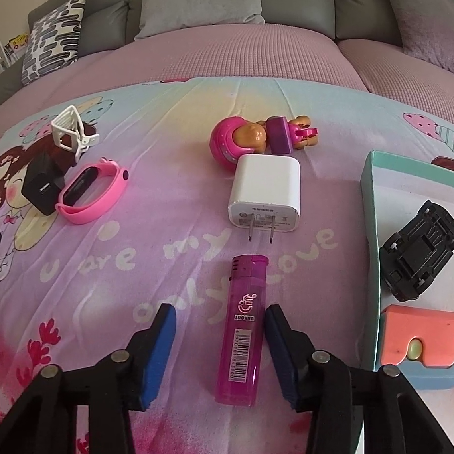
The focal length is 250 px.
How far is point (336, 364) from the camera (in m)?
0.071
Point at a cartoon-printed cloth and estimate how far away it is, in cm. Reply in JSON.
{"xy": [141, 243], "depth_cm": 15.9}
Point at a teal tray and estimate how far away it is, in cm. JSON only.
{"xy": [370, 212], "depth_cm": 12.1}
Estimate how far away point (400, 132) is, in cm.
17.9
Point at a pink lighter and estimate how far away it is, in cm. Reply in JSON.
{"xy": [243, 330], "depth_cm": 11.2}
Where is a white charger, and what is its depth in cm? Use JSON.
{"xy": [267, 191], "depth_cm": 13.5}
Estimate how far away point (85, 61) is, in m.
0.628
